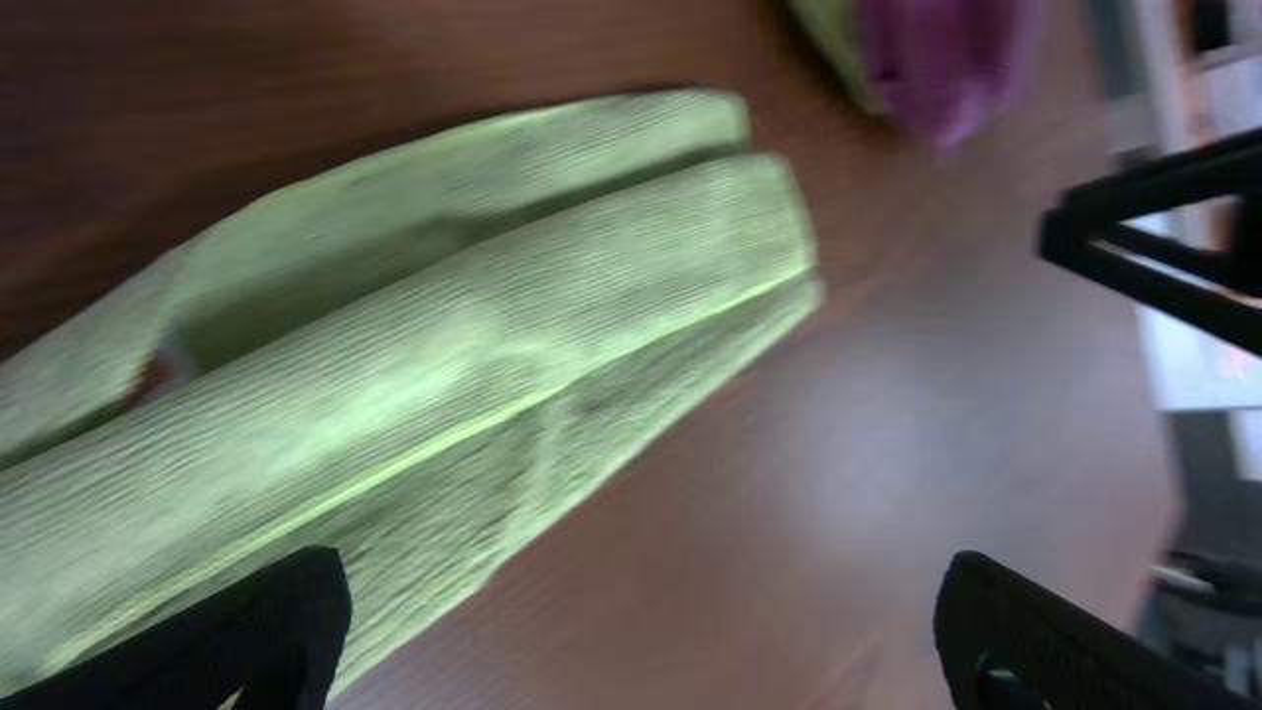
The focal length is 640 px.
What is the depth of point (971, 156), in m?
0.475
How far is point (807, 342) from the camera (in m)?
0.340
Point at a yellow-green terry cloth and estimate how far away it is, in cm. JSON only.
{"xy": [462, 314], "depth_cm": 19.2}
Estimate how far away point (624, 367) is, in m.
0.240
